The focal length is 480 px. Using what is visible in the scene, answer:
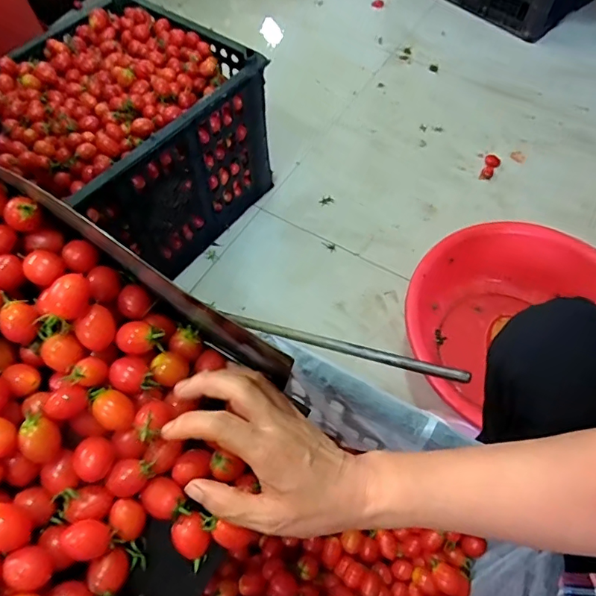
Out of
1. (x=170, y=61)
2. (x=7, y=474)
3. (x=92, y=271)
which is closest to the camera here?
(x=7, y=474)

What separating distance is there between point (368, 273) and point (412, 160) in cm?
28.4

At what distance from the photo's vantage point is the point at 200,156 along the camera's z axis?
0.734 metres

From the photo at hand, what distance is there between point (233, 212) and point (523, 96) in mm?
704

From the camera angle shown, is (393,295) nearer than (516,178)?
Yes

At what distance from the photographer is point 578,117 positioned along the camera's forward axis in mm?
1029

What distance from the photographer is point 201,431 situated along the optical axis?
0.963 ft

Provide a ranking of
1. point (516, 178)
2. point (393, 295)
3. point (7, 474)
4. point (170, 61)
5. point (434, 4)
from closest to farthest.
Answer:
point (7, 474), point (170, 61), point (393, 295), point (516, 178), point (434, 4)

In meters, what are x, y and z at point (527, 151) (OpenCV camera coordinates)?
(0.472, -0.300, 0.980)

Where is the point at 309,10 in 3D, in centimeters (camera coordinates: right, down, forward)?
(2.7, -69.0, 114.0)

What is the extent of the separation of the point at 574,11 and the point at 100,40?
1106 millimetres

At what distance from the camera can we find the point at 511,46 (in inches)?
43.99

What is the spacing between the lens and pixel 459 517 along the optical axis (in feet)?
0.993

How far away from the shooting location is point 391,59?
1086 mm

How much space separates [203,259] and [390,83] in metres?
0.573

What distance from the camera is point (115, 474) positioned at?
31.0cm

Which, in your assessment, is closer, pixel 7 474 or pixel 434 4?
pixel 7 474

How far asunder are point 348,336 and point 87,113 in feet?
1.660

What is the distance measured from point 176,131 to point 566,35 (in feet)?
3.306

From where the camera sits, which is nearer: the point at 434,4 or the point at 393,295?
the point at 393,295

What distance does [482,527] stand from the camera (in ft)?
0.994

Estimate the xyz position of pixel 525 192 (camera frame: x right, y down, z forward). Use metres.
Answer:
(0.448, -0.208, 0.940)

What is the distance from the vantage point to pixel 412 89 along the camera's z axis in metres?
1.028
